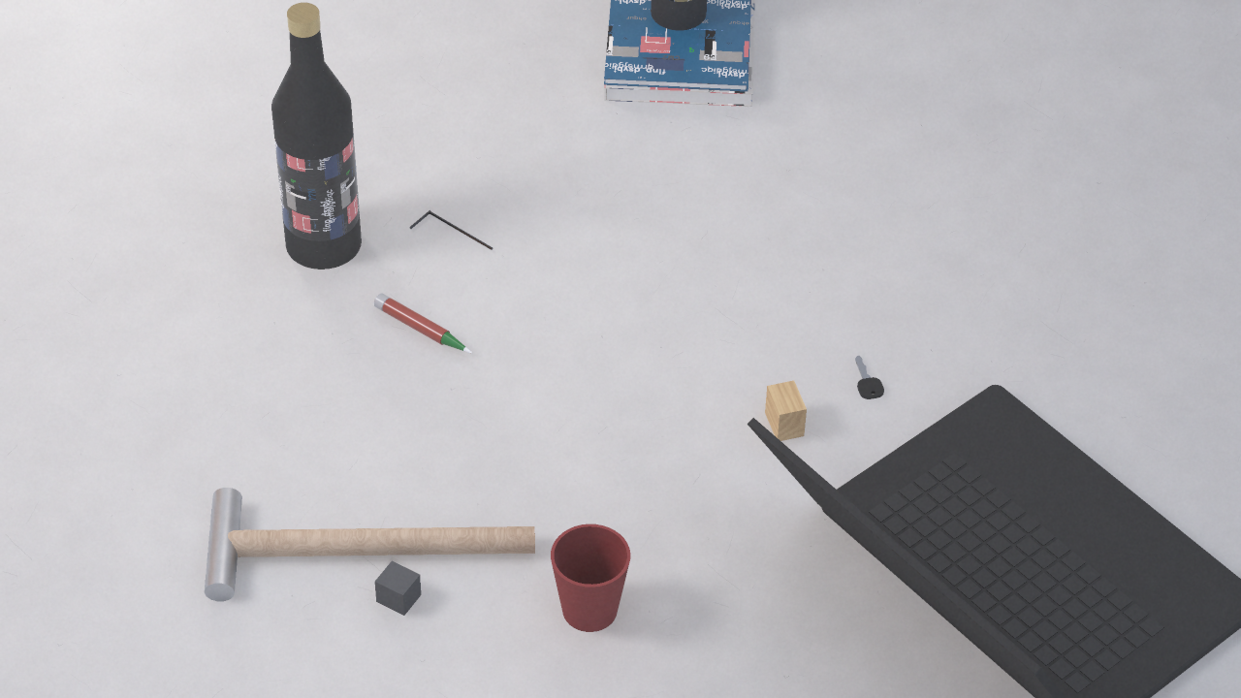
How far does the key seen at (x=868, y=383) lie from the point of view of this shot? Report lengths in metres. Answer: Roughly 2.69 metres from the viewpoint.
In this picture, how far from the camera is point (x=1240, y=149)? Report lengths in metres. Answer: Estimated at 2.92 metres.
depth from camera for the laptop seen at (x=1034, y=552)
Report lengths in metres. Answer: Around 2.54 metres.
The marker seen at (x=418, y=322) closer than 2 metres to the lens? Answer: No.
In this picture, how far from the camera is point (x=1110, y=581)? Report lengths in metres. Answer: The camera is 2.52 metres from point (x=1110, y=581).
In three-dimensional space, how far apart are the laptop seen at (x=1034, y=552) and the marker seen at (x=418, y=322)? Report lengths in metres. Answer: Straight line: 0.63 metres.
